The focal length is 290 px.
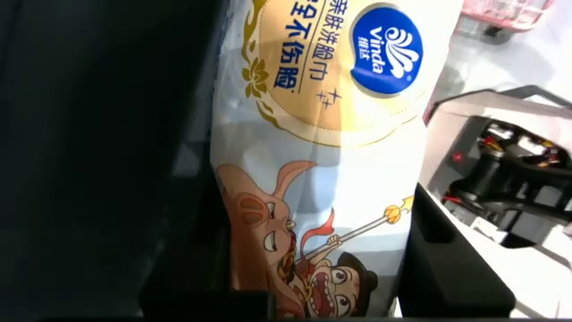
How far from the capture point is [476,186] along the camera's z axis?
82.8cm

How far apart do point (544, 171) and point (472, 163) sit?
0.575 feet

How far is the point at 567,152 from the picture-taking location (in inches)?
31.26

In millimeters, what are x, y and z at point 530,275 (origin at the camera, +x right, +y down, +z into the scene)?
(691, 307, 815)

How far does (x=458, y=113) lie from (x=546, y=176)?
28.1 cm

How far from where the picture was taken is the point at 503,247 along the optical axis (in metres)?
0.817

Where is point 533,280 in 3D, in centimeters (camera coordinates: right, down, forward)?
(69.8, 32.1, 81.4)

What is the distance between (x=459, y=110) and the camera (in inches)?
32.13

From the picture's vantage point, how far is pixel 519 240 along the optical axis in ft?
2.670

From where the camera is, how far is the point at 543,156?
80.6 cm

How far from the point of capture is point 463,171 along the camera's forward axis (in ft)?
2.716

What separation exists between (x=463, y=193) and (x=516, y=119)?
0.252m

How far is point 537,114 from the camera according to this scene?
0.808 metres

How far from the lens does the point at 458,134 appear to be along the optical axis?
82.3 centimetres

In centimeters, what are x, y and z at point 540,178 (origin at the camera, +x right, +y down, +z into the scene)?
(69.2, 3.5, 78.4)

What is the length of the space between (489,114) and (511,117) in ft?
0.204
